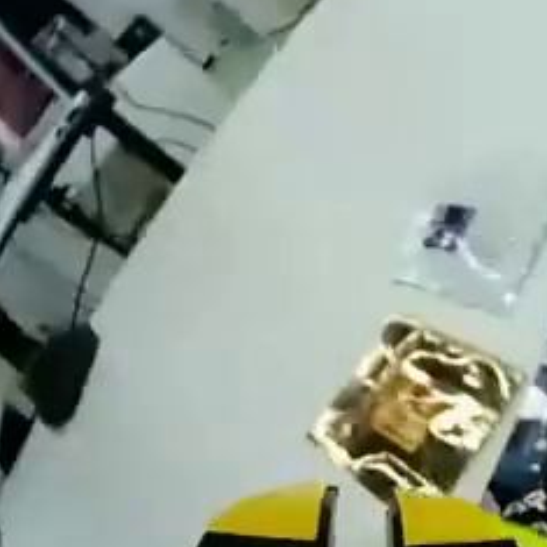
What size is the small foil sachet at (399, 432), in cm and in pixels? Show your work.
Physical size ≈ 6.3 cm
Edges: (364, 483), (463, 342)
Size in pixels = √((463 − 364)² + (483 − 342)²) = 172 px
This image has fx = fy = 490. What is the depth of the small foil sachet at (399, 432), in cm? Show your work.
Distance = focal length × physical size ÷ size in pixels = 490 × 6.3 ÷ 172 = 17.9 cm
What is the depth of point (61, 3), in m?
3.610
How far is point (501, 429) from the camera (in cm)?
14.8
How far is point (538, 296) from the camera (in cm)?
16.7
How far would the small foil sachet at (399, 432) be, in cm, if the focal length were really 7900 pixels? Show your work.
Distance = focal length × physical size ÷ size in pixels = 7900 × 6.3 ÷ 172 = 289.4 cm
